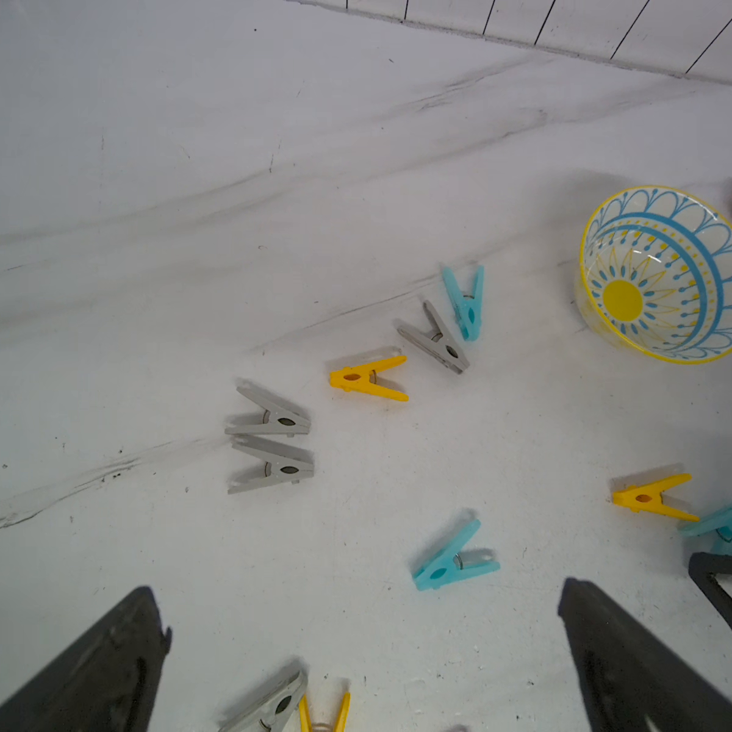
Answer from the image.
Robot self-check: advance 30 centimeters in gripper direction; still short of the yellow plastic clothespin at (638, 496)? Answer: no
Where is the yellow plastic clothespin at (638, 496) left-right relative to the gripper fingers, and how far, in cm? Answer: right: 20.0 centimeters
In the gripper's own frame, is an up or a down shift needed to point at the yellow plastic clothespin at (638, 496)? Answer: down
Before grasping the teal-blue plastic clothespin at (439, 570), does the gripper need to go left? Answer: no
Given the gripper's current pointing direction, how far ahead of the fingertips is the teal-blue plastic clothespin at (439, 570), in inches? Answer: 4.6 inches
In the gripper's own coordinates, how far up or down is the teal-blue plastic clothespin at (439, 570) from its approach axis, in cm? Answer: down: 13.8 centimeters
